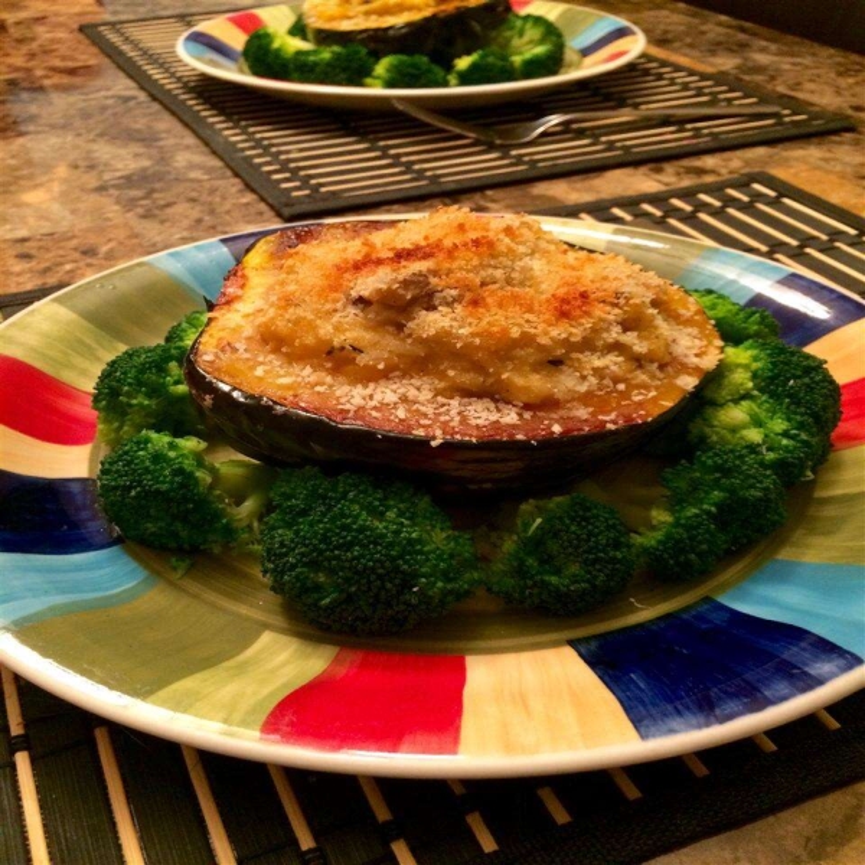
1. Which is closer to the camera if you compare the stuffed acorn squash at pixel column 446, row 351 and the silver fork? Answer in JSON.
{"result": "stuffed acorn squash"}
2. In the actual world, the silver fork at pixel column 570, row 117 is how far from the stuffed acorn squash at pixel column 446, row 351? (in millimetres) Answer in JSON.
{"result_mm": 384}
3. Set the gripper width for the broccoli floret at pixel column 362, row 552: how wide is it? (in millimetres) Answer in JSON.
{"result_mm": 55}
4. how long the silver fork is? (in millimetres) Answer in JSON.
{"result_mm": 197}
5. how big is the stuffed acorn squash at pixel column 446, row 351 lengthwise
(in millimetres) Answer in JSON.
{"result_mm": 143}
